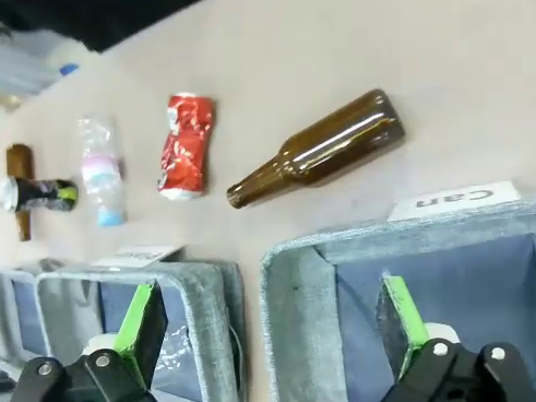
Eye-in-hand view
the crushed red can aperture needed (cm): 5
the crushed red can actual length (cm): 12
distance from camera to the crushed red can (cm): 46
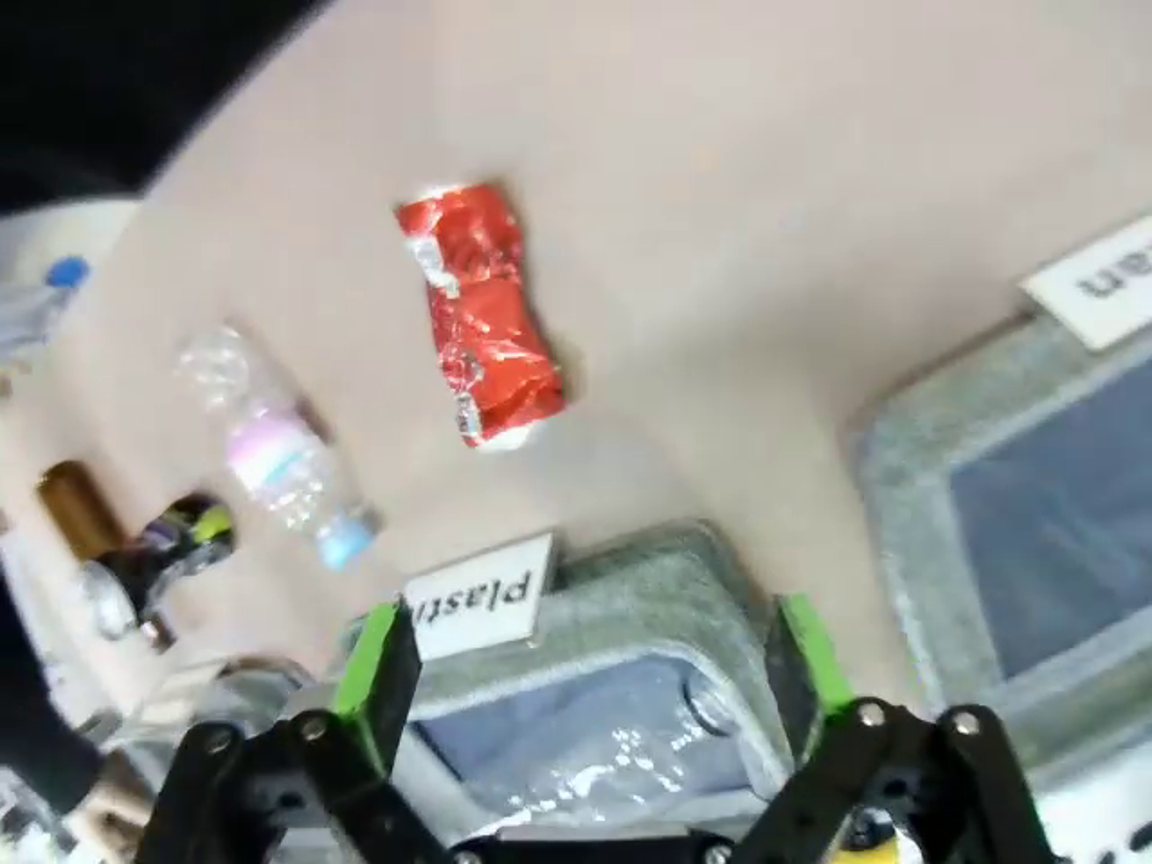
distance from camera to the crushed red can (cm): 28
